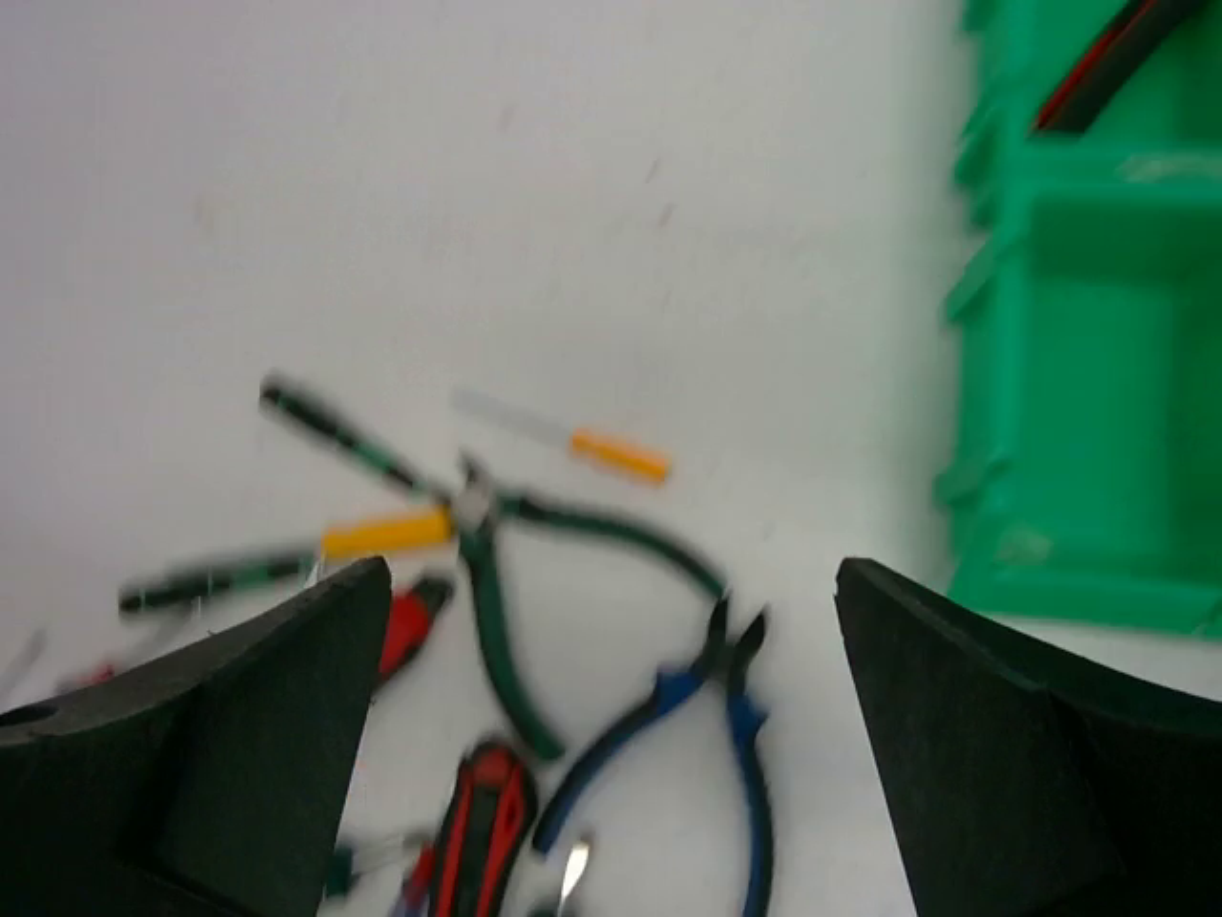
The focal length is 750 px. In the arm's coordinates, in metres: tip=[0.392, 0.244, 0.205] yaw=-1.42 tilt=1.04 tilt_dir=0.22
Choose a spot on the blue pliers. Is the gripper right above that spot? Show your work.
Blue pliers: pixel (722, 660)
Going straight down, the gripper lands at: (668, 598)
Gap right in the image ~ 0.025 m
Gap up in the image ~ -0.028 m
Image right, in the arm's axes = (cos(yaw), sin(yaw)) = (cos(-1.42), sin(-1.42)) = (0.150, -0.989)
Image up, in the arm's axes = (-sin(yaw), cos(yaw)) = (0.989, 0.150)
Move = gap right * image right + gap up * image up = 0.025 * (0.150, -0.989) + (-0.028) * (0.989, 0.150) = (-0.024, -0.029) m
Goal = tip + move = (0.392, 0.244) + (-0.024, -0.029) = (0.368, 0.215) m
Distance to move = sqrt((-0.024)**2 + (-0.029)**2) = 0.038 m
Lined up (within 0.02 m)? 0.038 >= 0.02, so no
